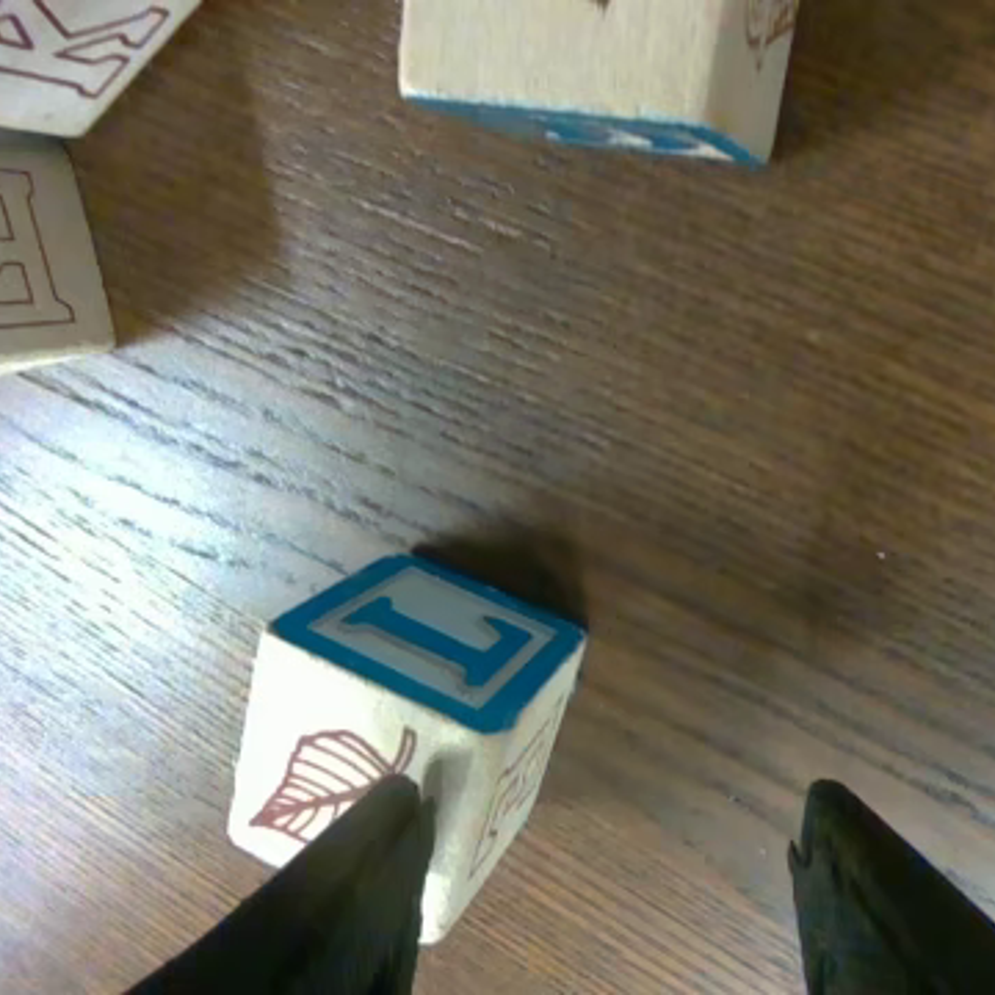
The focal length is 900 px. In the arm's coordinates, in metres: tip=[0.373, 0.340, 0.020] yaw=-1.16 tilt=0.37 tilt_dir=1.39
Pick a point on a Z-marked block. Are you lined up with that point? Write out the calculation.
Z-marked block: at (415, 673)
Where the gripper would land: (667, 717)
Error right in the image ≈ -0.023 m
Error up in the image ≈ 0.013 m
Image right, in the arm's axes = (cos(yaw), sin(yaw)) = (cos(-1.16), sin(-1.16)) = (0.399, -0.917)
Image up, in the arm's axes = (-sin(yaw), cos(yaw)) = (0.917, 0.399)
Move = error right × image right + error up × image up = -0.023 × (0.399, -0.917) + 0.013 × (0.917, 0.399) = (0.003, 0.026) m
Target = tip + move = (0.373, 0.340) + (0.003, 0.026) = (0.376, 0.366) m
Length of the move = √(0.003² + 0.026²) = 0.026 m
Lined up (within 0.02 m)? 0.026 ≥ 0.02, so no
